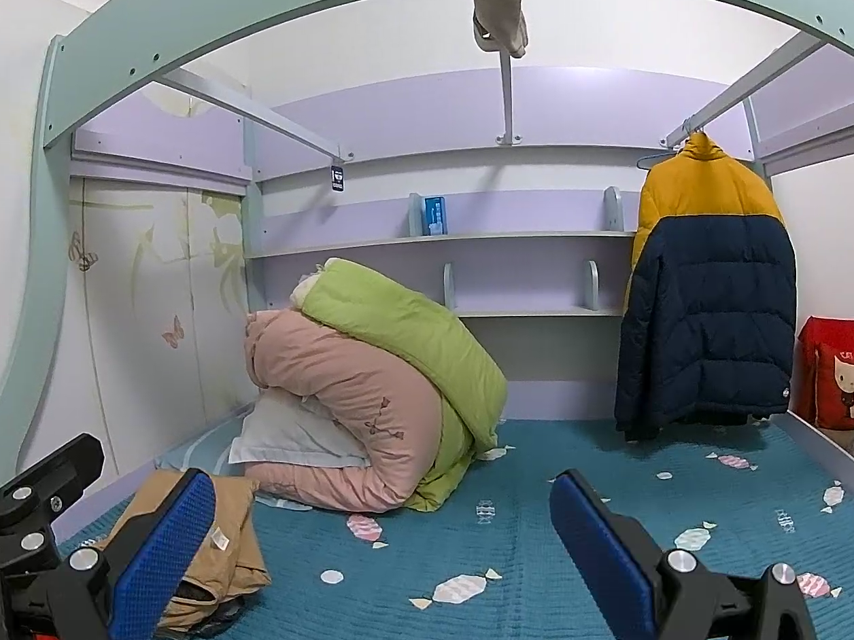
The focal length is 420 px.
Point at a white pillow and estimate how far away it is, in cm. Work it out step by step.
Position in the image: (287, 429)
Endpoints: (299, 465), (301, 401)
Apparent span = sqrt((301 - 299)^2 + (465 - 401)^2) = 64 px
Actual span: about 15.8 cm
Depth = focal length * actual span / apparent span = 420 * 15.8 / 64 = 103.7 cm
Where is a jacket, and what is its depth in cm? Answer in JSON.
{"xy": [706, 350], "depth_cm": 87.5}
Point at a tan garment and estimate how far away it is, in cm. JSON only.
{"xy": [227, 567], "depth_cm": 55.4}
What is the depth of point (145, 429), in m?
1.038
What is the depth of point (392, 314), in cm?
105.5
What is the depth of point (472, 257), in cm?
130.1
